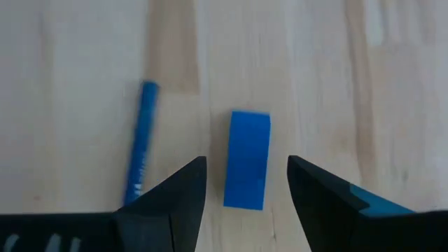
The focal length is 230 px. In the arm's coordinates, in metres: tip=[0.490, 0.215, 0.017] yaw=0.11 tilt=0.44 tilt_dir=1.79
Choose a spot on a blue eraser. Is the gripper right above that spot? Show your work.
Blue eraser: at (246, 160)
Where the gripper would land: (249, 163)
Error right in the picture ≈ -0.002 m
Error up in the picture ≈ 0.001 m
Picture right, in the arm's axes = (cos(yaw), sin(yaw)) = (cos(0.11), sin(0.11)) = (0.994, 0.110)
Picture up, in the arm's axes = (-sin(yaw), cos(yaw)) = (-0.110, 0.994)
Move = error right * picture right + error up * picture up = -0.002 * (0.994, 0.110) + 0.001 * (-0.110, 0.994) = (-0.002, 0.001) m
Target = tip + move = (0.490, 0.215) + (-0.002, 0.001) = (0.488, 0.216) m
Length of the move = sqrt((-0.002)^2 + 0.001^2) = 0.002 m
Lined up (within 0.02 m)? 0.002 < 0.02, so yes
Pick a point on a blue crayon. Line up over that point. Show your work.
Blue crayon: at (141, 143)
Where the gripper would land: (249, 163)
Error right in the picture ≈ -0.059 m
Error up in the picture ≈ 0.011 m
Picture right, in the arm's axes = (cos(yaw), sin(yaw)) = (cos(0.11), sin(0.11)) = (0.994, 0.110)
Picture up, in the arm's axes = (-sin(yaw), cos(yaw)) = (-0.110, 0.994)
Move = error right * picture right + error up * picture up = -0.059 * (0.994, 0.110) + 0.011 * (-0.110, 0.994) = (-0.060, 0.004) m
Target = tip + move = (0.490, 0.215) + (-0.060, 0.004) = (0.430, 0.219) m
Length of the move = sqrt((-0.060)^2 + 0.004^2) = 0.060 m
Lined up already (within 0.02 m)? 0.060 >= 0.02, so no
